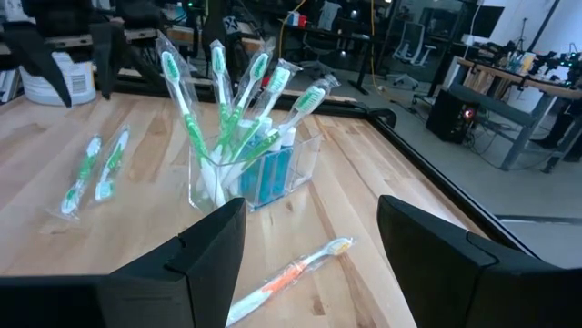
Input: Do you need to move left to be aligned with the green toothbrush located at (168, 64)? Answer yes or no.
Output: Yes.
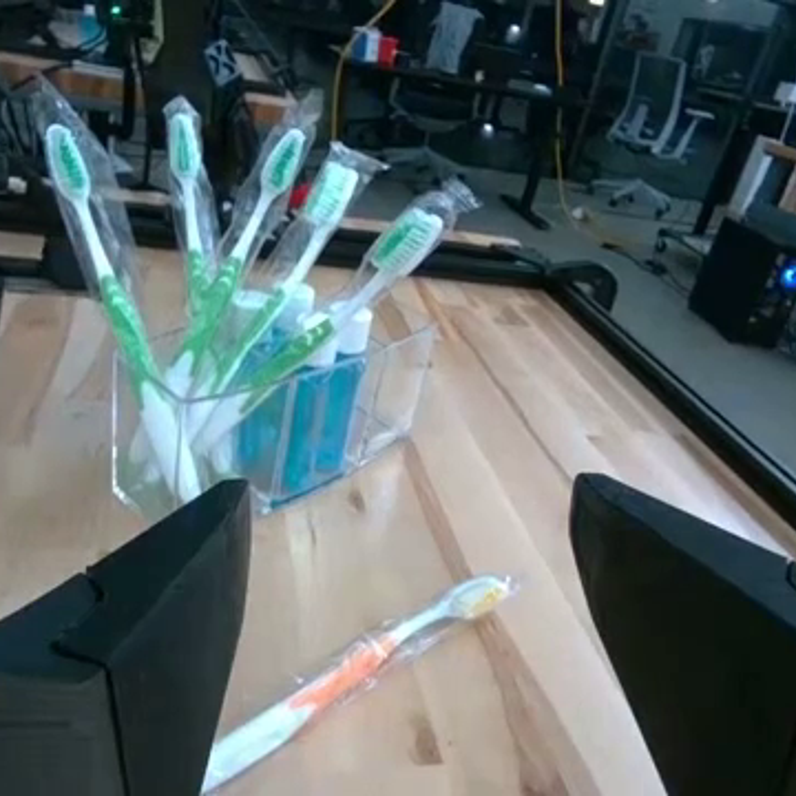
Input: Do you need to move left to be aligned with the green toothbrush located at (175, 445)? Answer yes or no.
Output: Yes.
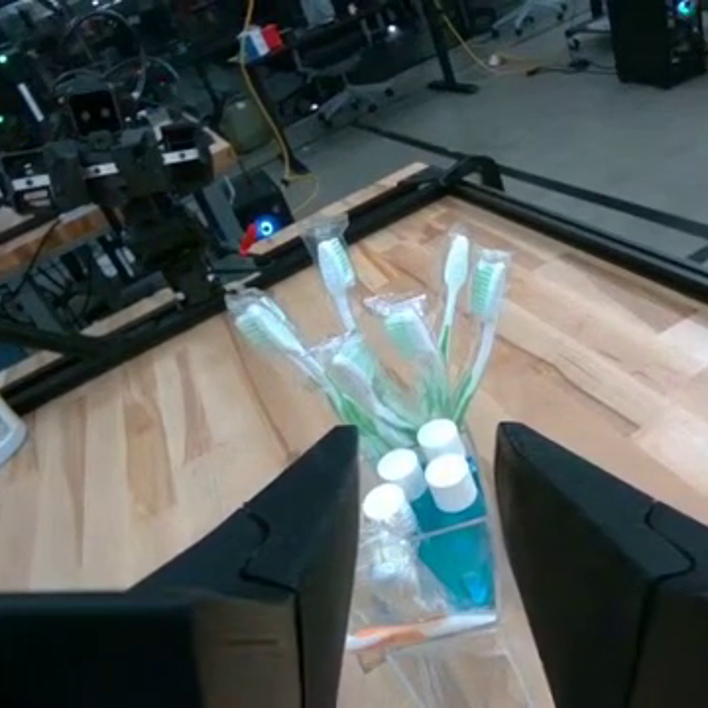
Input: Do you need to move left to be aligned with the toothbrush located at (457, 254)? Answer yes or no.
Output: No.
